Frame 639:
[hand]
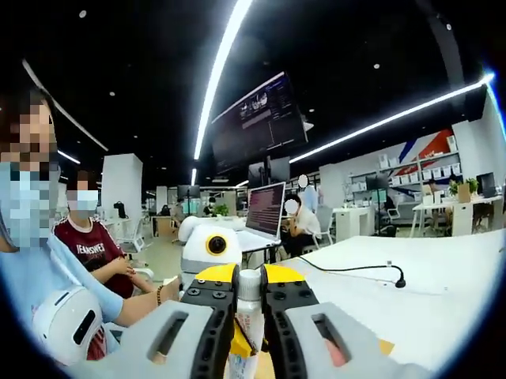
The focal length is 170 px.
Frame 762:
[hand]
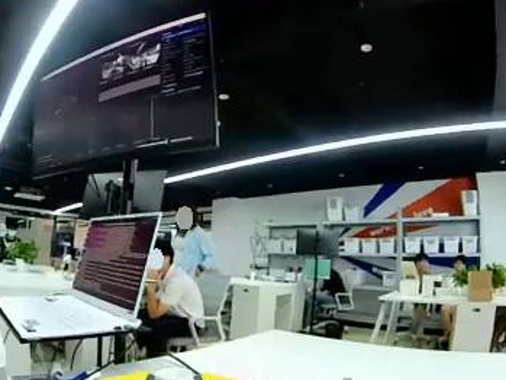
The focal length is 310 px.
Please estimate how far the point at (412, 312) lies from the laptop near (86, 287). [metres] around 4.09 m
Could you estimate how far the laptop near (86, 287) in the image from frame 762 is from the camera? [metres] around 0.68 m
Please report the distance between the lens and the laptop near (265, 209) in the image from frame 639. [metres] around 0.77 m
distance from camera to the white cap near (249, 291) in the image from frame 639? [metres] around 0.10 m
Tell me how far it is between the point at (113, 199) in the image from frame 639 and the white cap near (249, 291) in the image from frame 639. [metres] around 4.56 m
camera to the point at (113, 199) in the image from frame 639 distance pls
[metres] around 3.10 m
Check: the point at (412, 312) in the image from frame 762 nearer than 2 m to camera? nope
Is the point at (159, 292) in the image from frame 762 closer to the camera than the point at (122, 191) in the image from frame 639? yep
